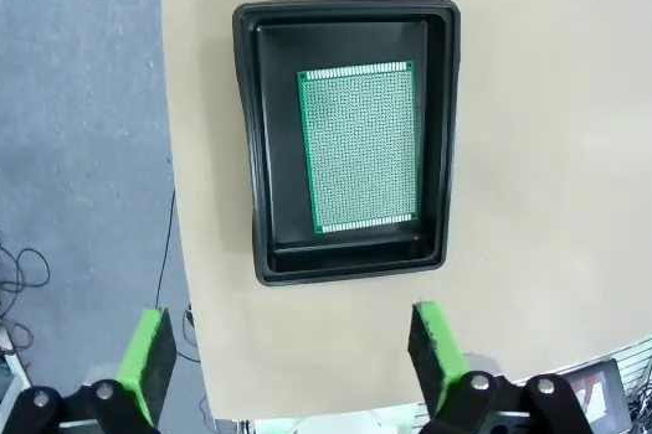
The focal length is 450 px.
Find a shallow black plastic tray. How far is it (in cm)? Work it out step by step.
Pixel: (287, 37)
Opposite edges: (248, 144), (452, 132)
Apparent span = √((452 − 248)² + (144 − 132)²) = 204 px
Actual span ≈ 13.2 cm
Distance from the camera = focal length × actual span / apparent span = 450 × 13.2 / 204 = 29.1 cm
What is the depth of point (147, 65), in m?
1.10
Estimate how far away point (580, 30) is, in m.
0.29
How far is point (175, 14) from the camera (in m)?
0.27
